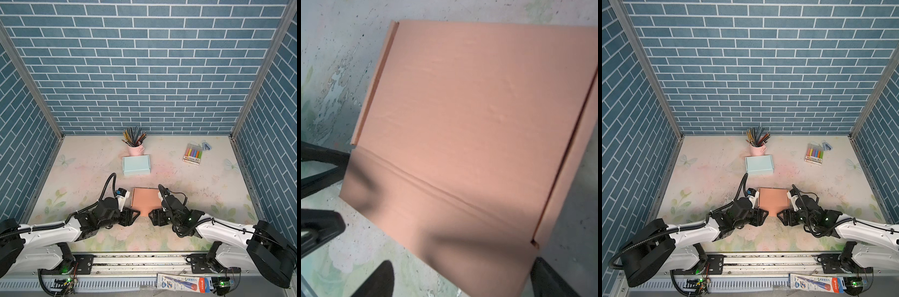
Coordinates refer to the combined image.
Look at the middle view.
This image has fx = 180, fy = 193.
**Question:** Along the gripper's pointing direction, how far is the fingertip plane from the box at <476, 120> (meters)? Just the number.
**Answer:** 0.045

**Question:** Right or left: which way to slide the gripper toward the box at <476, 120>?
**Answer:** right

